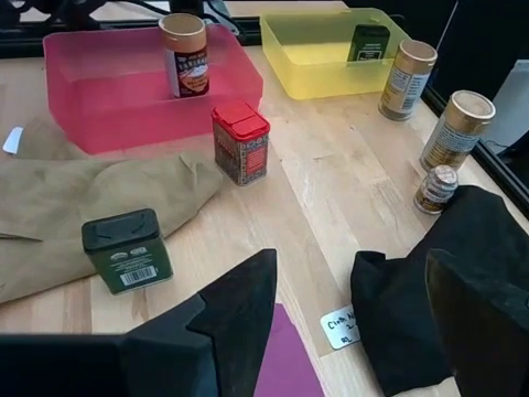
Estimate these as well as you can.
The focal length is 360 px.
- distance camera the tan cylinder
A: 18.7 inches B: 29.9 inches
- A
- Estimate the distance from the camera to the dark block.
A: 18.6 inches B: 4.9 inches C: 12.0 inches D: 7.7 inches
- C
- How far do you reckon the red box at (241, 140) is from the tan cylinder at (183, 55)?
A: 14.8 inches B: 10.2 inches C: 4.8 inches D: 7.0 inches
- D
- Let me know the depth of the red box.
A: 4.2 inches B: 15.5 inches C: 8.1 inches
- B
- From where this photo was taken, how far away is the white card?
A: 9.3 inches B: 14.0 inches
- B
